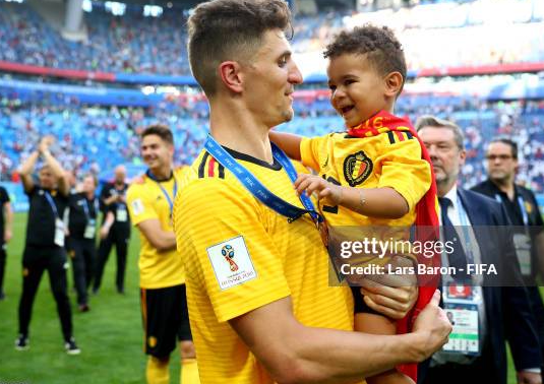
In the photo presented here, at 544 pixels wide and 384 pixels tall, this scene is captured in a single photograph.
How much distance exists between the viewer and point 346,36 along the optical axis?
2.38 metres

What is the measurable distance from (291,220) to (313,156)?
1.01m

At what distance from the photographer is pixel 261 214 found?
5.26 ft

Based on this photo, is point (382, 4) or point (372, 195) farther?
point (382, 4)

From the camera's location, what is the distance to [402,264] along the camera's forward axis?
1.90 m

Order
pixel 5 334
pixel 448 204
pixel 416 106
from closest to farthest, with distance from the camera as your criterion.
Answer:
pixel 448 204, pixel 5 334, pixel 416 106

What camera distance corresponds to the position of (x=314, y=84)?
4743 centimetres

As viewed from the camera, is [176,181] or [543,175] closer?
[176,181]

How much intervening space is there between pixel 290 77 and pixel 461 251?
1809 mm

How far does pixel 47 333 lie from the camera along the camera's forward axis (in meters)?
7.60

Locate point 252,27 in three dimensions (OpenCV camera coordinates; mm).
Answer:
(-61, -521, 1717)

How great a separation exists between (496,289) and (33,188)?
598cm

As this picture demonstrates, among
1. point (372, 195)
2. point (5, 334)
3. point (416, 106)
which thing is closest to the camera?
point (372, 195)

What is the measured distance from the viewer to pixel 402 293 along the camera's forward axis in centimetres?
180

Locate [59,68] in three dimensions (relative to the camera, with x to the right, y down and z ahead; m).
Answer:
(-17.49, -10.17, 44.62)

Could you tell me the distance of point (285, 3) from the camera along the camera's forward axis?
182 cm

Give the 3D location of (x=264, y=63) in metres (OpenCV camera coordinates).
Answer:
(-0.02, -0.41, 1.73)

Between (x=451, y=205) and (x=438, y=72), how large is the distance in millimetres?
43351

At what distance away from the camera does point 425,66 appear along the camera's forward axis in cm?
4409

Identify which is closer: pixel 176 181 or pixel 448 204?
pixel 448 204

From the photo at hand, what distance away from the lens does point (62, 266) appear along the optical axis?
271 inches

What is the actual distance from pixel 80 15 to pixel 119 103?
841 cm

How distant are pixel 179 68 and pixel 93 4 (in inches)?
410
